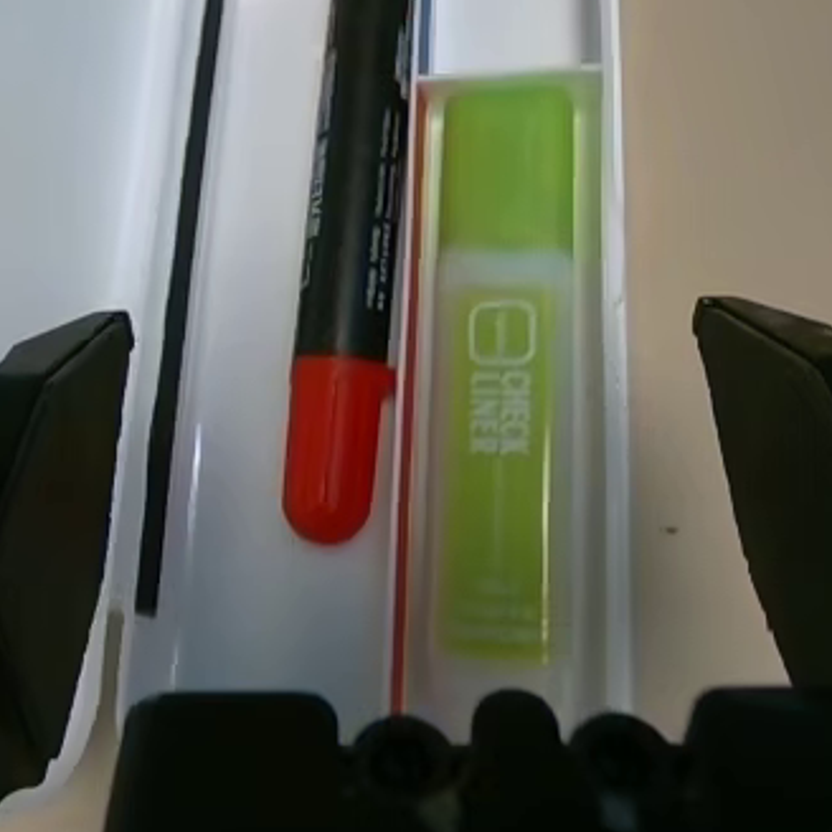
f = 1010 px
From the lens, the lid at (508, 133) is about 19 cm away.
